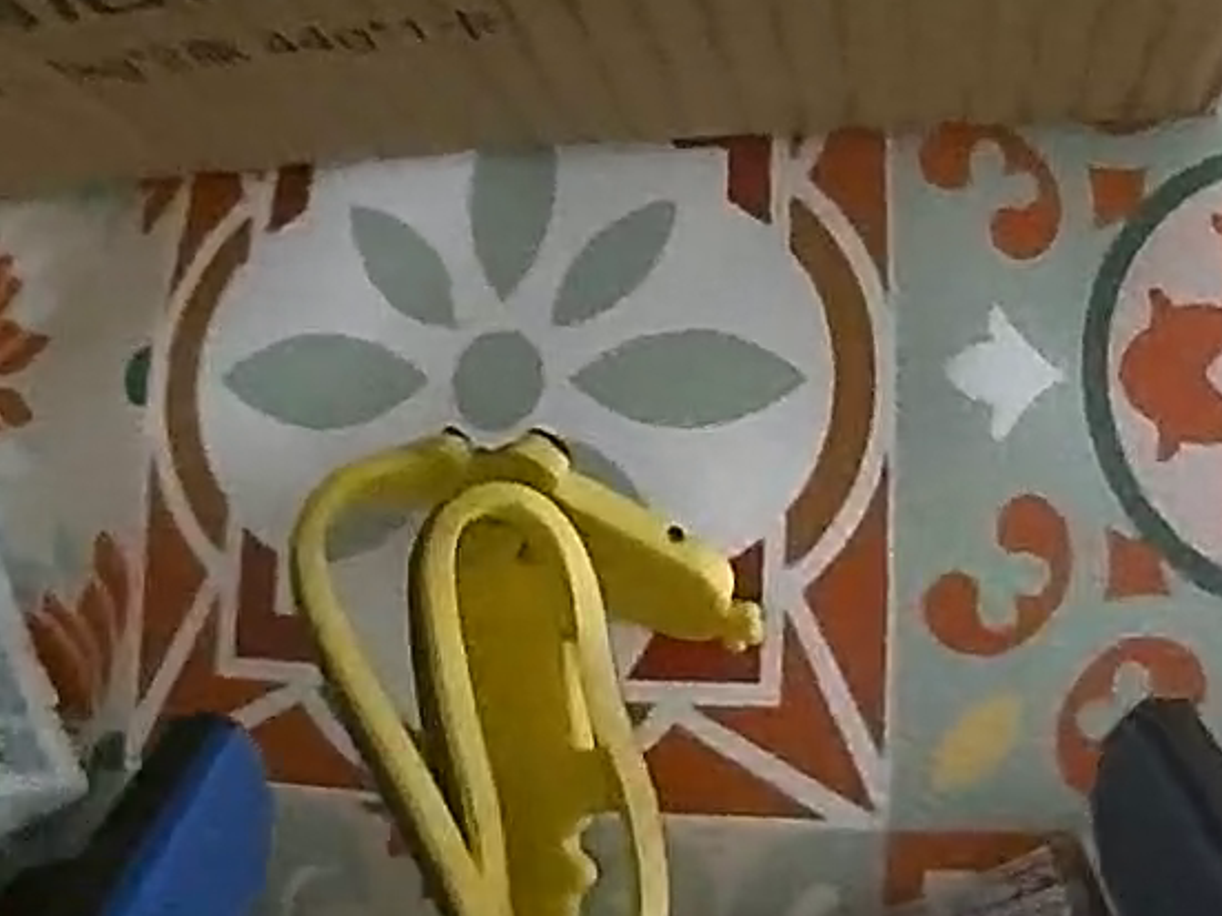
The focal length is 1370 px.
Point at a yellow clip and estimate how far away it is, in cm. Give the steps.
Location: (526, 553)
Edges: (439, 436), (666, 891)
Size in pixels = √((666 − 439)² + (891 − 436)²) = 508 px
Actual size ≈ 5.2 cm
Depth = focal length × actual size ÷ size in pixels = 1370 × 5.2 ÷ 508 = 14.0 cm
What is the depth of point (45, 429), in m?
0.17
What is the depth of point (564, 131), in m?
0.16
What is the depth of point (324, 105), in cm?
14.9
